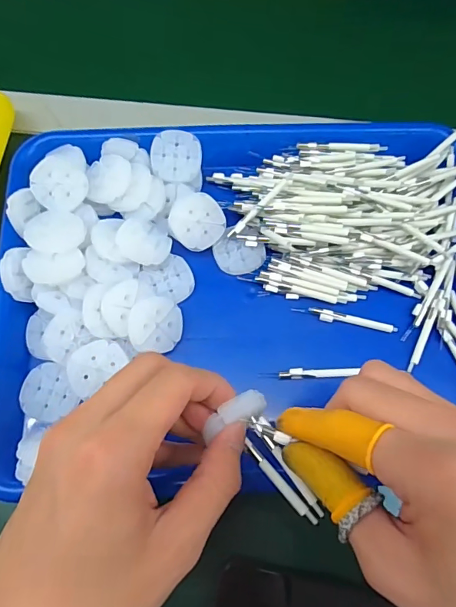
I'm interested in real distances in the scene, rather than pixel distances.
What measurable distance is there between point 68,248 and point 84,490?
166 mm

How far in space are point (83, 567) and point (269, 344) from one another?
6.62 inches

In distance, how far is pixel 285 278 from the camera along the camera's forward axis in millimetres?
294

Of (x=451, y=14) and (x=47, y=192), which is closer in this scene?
(x=47, y=192)

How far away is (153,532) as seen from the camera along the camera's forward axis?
17.6 cm

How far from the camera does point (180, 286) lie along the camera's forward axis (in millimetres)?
294

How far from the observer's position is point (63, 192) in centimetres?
29.0

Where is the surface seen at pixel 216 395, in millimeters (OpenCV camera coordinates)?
(-5, 44, 208)

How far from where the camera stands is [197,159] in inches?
12.26

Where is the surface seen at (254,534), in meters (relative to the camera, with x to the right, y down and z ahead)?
(0.016, 0.139, 0.263)

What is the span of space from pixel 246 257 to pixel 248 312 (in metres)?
0.039

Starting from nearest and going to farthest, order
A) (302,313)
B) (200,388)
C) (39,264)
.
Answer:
(200,388) < (39,264) < (302,313)

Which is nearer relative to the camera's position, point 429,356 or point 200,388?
point 200,388

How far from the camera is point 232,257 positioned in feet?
0.991

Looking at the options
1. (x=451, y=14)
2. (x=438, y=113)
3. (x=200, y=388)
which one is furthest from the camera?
(x=438, y=113)

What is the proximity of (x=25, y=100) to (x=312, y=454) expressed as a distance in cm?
31.9

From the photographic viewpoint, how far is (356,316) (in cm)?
29.5

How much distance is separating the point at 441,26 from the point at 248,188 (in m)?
0.423

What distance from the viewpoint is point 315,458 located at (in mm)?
198

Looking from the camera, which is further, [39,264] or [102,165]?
[102,165]

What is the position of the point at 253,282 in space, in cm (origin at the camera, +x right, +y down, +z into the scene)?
(1.8, -1.4, 30.1)

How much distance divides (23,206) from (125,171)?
0.229ft

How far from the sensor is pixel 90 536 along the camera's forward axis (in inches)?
6.24
